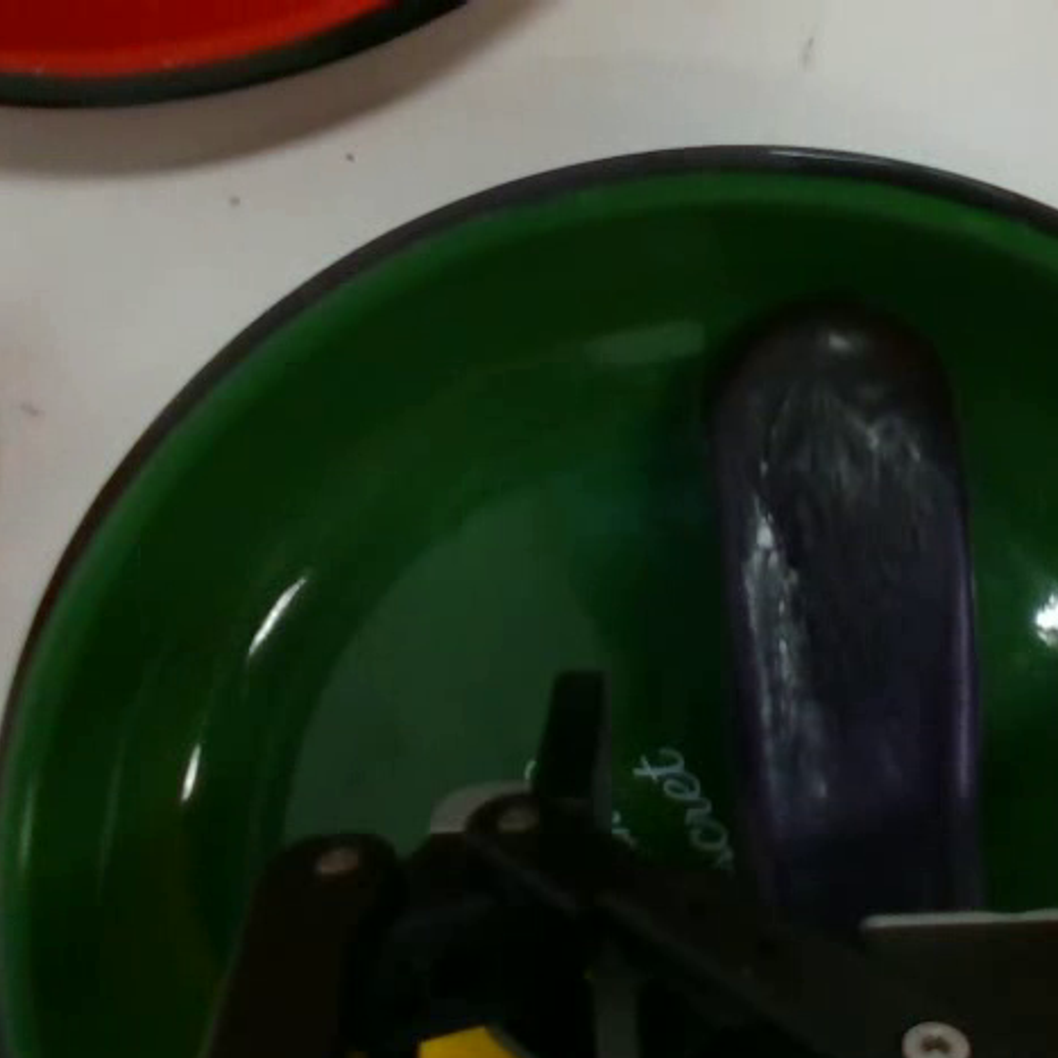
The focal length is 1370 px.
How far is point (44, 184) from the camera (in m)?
0.24
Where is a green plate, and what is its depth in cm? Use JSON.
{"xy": [209, 635], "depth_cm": 22.2}
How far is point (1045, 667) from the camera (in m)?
0.23
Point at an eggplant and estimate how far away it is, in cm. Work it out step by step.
Location: (846, 587)
Edges: (731, 625), (973, 607)
Span in the image = √((973 - 731)² + (625 - 607)²) = 243 px
Real span ≈ 3.5 cm
Distance = focal length × real span / span in the image = 1370 × 3.5 / 243 = 19.7 cm
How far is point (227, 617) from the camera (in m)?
0.22
